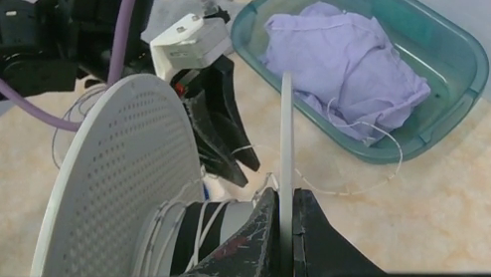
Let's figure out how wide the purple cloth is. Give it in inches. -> 6.4
